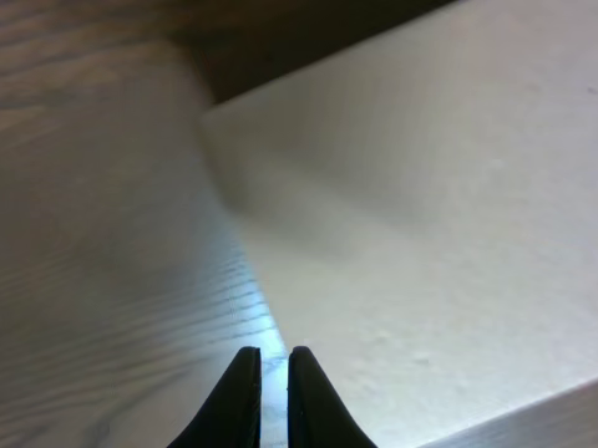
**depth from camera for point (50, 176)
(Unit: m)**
Approx. 0.226 m

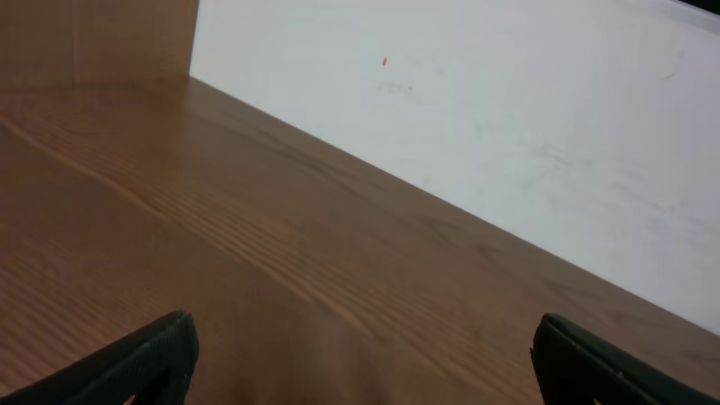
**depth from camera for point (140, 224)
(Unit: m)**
Approx. 0.339 m

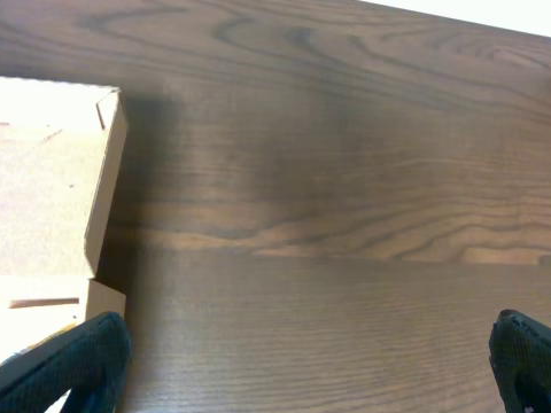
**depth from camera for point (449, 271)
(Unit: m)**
Approx. 0.381 m

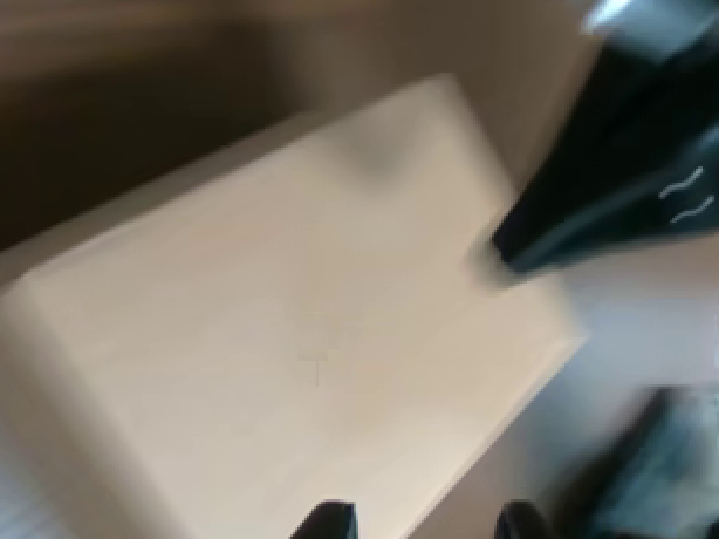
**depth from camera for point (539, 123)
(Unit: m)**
Approx. 0.564 m

